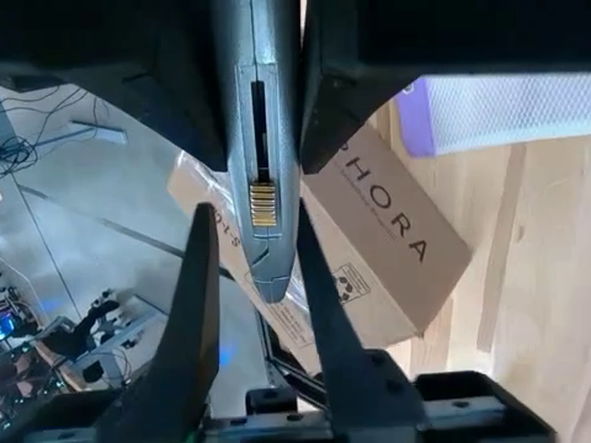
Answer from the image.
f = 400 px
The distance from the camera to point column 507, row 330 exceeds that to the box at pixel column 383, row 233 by 0.2 ft.
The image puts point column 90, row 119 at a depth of 8.8 ft.
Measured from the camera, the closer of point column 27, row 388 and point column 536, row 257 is point column 536, row 257.
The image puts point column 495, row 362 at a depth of 1.4 ft.
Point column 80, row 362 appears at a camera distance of 9.9 ft.
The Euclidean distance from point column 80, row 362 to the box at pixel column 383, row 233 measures 11.0 ft.
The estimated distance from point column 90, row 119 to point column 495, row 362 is 9.5 ft.
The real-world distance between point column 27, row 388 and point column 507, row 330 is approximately 12.2 ft.
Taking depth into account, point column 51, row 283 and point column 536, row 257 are 17.3 ft apart.
